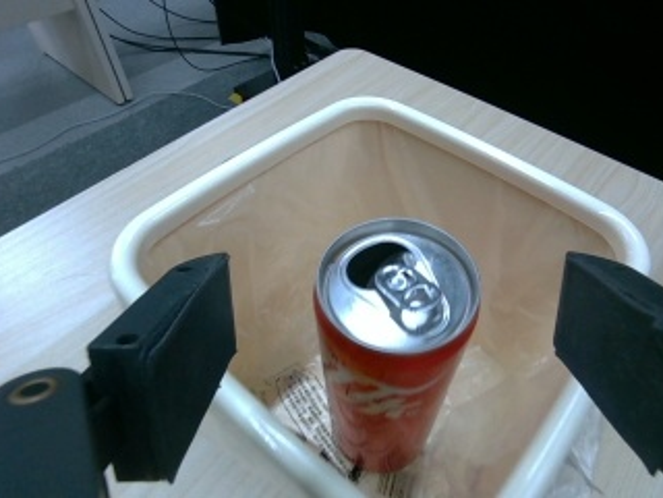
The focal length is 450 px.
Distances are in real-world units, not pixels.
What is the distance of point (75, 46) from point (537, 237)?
5.997 feet

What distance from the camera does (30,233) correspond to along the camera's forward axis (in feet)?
1.220

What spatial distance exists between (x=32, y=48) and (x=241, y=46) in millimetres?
832

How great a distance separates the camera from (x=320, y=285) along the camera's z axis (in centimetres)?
14.8

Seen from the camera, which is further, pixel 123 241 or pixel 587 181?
pixel 587 181

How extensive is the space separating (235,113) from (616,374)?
0.459 metres

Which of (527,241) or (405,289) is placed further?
(527,241)

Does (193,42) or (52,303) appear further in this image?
(193,42)

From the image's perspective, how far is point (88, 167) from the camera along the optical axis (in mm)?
1426

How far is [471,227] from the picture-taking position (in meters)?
0.231

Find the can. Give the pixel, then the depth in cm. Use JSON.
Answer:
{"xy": [396, 343], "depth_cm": 13.3}

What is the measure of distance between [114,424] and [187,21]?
2.301m

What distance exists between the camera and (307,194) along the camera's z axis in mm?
238

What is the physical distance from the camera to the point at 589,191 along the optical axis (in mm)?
392

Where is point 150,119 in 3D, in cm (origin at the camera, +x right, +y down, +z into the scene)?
(-61.5, -44.3, 157.7)

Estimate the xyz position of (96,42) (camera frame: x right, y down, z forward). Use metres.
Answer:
(-0.747, -0.658, 1.480)

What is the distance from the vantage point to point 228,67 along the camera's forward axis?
5.851ft

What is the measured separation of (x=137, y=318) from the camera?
7.3cm
